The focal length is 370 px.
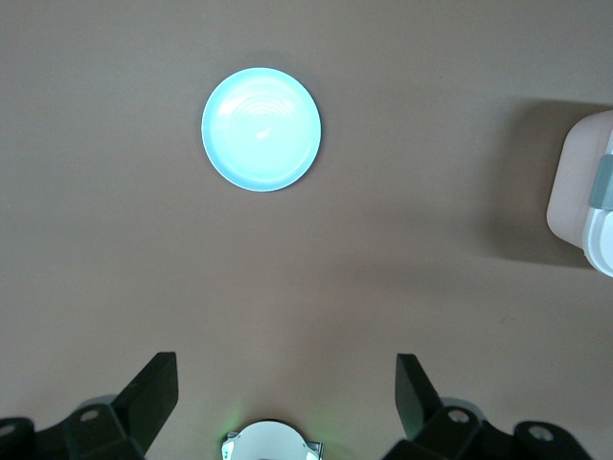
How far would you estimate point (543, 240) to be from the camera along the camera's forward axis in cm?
61.1

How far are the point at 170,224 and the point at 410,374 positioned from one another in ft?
1.879

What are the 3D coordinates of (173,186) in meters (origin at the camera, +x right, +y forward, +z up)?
(-0.226, 0.615, 0.079)

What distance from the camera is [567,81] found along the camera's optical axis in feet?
1.817

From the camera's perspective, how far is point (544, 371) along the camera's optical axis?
66.5 cm

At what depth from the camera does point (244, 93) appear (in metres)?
0.570

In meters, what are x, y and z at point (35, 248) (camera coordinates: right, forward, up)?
(-0.484, 0.650, -0.026)

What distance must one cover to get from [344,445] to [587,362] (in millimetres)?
469

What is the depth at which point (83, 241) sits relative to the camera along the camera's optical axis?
0.643 m

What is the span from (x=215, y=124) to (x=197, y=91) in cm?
5.9

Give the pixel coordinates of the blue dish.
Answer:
[261,129]

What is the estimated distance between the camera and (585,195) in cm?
49.1

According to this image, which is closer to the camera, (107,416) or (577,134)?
(107,416)

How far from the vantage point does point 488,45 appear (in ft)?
1.797

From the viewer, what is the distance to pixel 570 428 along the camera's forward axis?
69.0cm

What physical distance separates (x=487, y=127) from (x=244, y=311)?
0.503m

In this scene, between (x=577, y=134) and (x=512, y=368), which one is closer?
(x=577, y=134)

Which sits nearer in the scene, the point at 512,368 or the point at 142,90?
the point at 142,90
